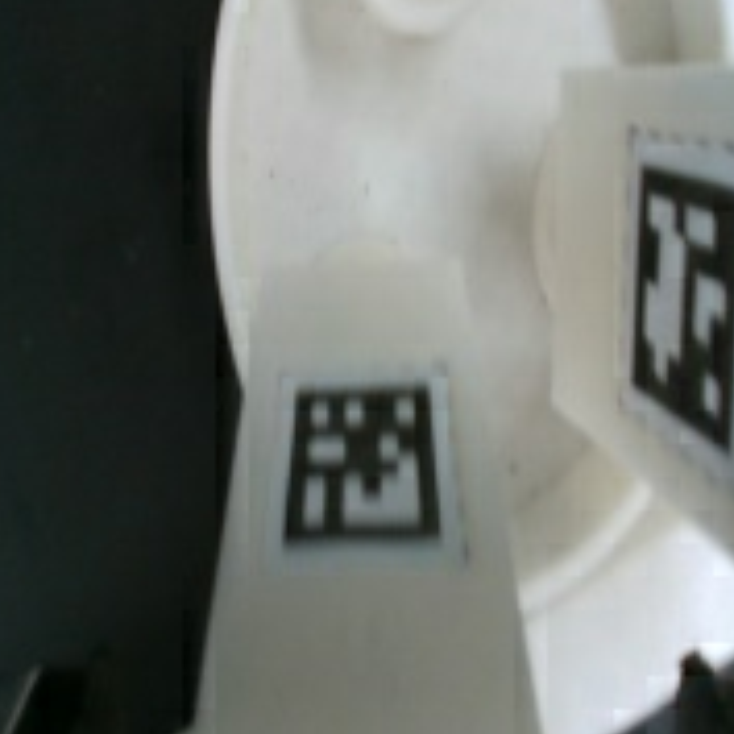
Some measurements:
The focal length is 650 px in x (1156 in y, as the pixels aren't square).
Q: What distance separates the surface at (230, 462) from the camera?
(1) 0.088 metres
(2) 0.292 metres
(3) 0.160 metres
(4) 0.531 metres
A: (3) 0.160 metres
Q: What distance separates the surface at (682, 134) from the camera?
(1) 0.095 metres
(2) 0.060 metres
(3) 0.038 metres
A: (1) 0.095 metres
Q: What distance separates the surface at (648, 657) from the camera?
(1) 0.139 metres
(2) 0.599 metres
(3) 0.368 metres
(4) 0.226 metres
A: (1) 0.139 metres
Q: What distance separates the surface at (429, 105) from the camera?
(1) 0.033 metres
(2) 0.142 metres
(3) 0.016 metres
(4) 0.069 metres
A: (2) 0.142 metres
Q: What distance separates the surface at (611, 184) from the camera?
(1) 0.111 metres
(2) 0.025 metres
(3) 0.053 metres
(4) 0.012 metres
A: (1) 0.111 metres
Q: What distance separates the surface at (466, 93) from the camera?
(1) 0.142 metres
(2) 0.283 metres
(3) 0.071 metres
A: (1) 0.142 metres
